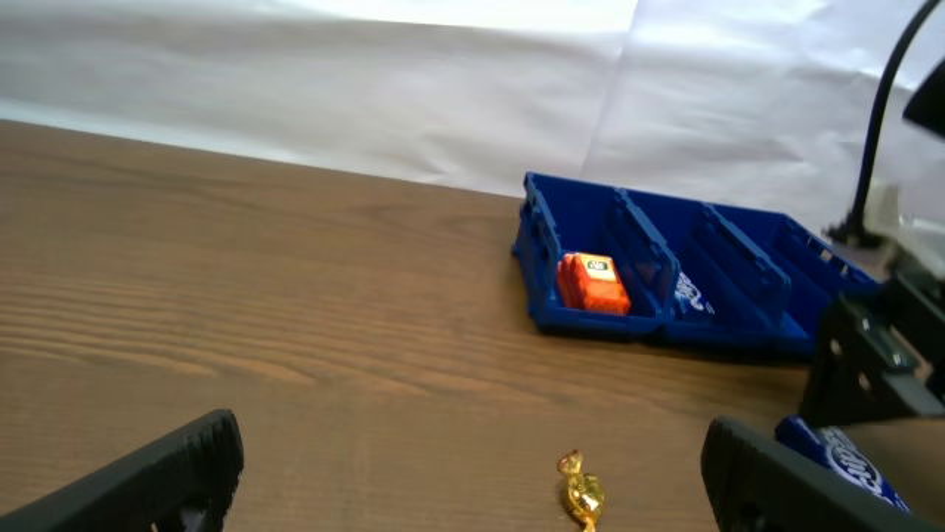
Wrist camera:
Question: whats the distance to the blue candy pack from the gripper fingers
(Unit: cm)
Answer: 34.0 centimeters

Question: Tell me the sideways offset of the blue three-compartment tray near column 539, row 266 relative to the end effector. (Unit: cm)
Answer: Right by 4.7 centimeters

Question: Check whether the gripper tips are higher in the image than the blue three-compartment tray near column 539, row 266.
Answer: No

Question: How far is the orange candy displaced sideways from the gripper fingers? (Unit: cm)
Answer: Right by 9.0 centimeters

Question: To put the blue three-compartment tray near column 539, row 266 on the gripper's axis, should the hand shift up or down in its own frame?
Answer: Down

